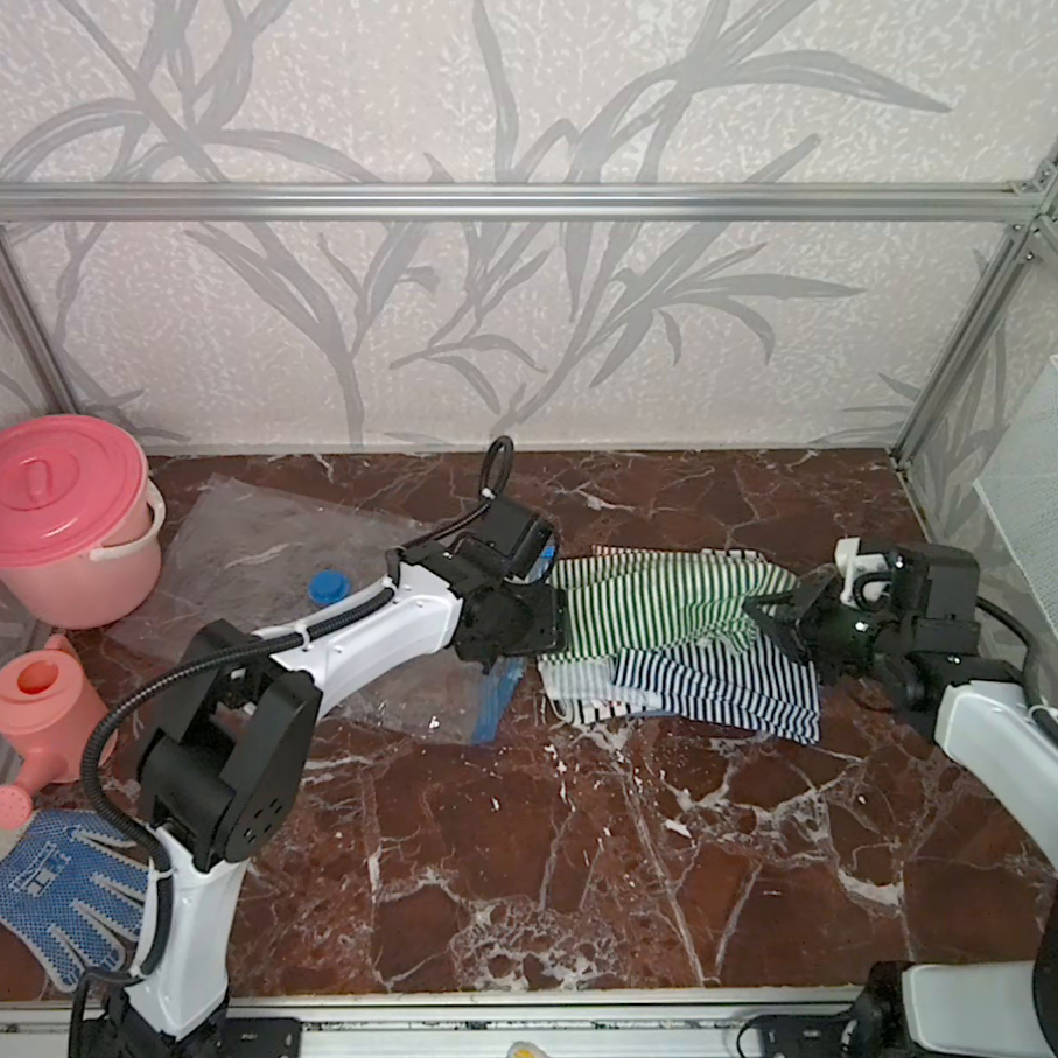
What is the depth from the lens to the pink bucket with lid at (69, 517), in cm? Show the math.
True size ~ 22.5 cm
Edge pixels: (5, 593), (133, 441)
Apparent size = sqrt((133 - 5)**2 + (593 - 441)**2) = 199 px
Focal length ~ 860 px
Distance = focal length * true size / apparent size = 860 * 22.5 / 199 = 97.2 cm
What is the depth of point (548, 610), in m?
0.846
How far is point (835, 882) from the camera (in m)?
0.854
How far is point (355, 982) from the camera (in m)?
0.798
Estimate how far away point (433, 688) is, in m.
0.966
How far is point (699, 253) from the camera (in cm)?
104.2
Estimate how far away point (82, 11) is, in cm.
82.8
